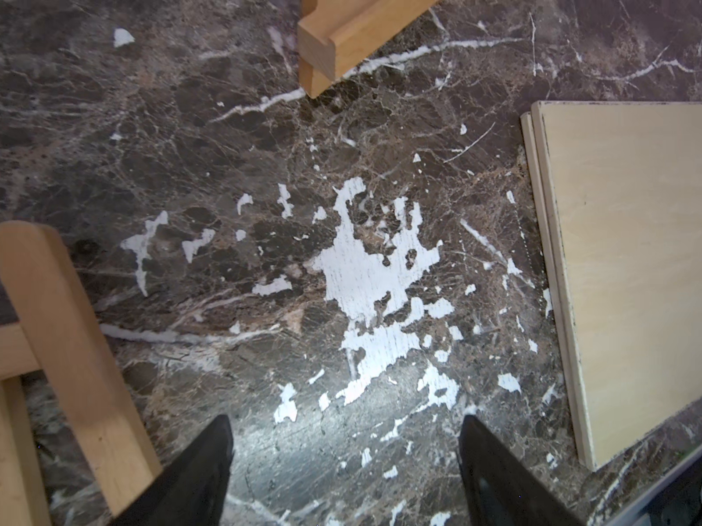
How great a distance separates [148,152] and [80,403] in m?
0.118

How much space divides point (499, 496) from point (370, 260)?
0.143 metres

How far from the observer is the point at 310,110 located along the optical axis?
193mm

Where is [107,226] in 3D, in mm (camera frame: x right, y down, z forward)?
(-127, -18, 150)

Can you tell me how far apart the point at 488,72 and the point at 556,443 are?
1.015ft

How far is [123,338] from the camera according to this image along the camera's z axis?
15.1 centimetres

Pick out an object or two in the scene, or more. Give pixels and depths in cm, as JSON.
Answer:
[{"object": "plywood board", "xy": [653, 254], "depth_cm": 31.0}]

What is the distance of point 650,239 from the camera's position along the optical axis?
30.7 centimetres

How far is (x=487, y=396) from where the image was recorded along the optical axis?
0.782ft

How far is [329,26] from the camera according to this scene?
0.141m

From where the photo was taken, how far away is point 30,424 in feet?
0.439

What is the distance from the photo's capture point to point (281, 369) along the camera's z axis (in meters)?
0.180

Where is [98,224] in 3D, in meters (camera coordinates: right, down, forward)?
(-0.131, -0.019, 0.149)

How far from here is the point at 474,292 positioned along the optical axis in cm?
23.8

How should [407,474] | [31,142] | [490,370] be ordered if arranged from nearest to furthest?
[31,142] → [407,474] → [490,370]

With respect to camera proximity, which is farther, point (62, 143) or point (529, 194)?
point (529, 194)

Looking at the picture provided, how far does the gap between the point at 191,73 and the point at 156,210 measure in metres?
0.077
